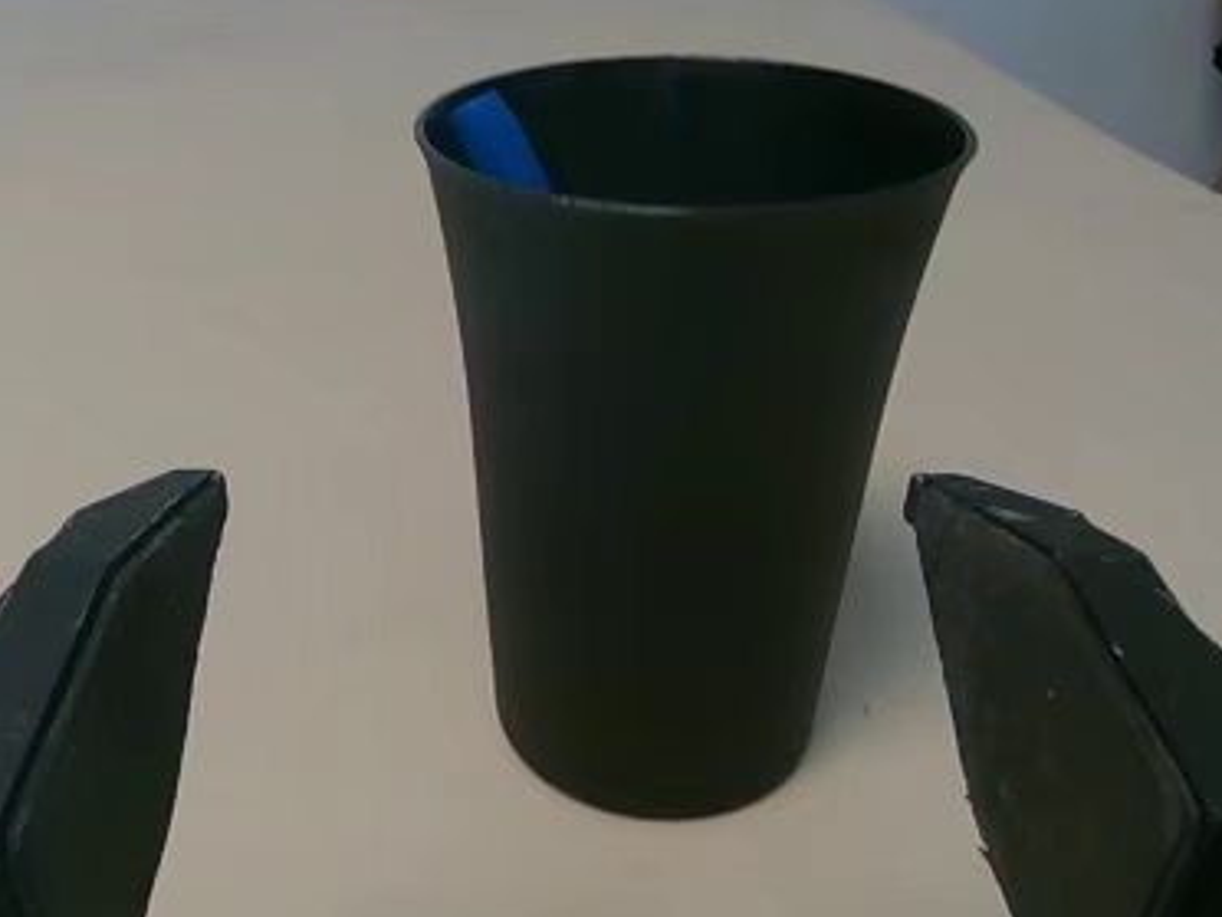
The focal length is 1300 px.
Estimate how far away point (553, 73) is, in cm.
23.5
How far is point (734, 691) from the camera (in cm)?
22.1
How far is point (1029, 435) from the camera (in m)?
0.35
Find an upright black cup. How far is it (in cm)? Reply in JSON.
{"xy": [681, 442], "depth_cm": 19.2}
